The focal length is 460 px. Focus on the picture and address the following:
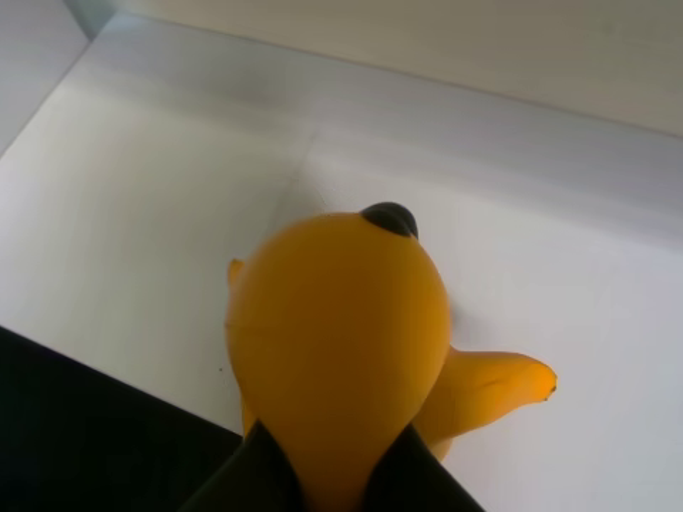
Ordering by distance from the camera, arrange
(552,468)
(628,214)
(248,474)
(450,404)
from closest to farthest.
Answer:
1. (248,474)
2. (450,404)
3. (552,468)
4. (628,214)

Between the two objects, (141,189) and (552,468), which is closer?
(552,468)

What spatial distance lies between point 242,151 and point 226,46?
8.1 cm

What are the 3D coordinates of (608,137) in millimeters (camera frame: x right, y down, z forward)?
(132, -59, 239)

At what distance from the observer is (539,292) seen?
204mm

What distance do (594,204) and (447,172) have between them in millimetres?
68

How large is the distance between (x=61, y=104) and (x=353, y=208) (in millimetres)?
187

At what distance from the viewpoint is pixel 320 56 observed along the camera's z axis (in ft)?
0.882

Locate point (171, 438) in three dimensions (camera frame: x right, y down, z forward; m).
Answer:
(-0.070, 0.076, 0.184)

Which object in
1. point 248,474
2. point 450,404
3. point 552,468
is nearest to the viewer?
point 248,474

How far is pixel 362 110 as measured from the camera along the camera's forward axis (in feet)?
0.825

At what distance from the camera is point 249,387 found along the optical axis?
0.269 feet

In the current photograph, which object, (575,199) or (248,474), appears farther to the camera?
(575,199)

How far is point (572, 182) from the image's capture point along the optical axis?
22.8 cm

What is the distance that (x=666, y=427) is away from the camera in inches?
7.08

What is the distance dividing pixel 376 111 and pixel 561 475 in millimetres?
186

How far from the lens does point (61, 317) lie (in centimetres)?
20.0

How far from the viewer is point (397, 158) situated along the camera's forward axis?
237 mm

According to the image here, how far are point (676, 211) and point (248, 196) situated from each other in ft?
0.652

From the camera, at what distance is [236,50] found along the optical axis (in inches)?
10.76

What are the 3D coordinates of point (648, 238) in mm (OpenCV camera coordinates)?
(135, -8, 214)

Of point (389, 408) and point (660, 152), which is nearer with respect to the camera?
point (389, 408)

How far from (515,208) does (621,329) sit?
0.067 metres
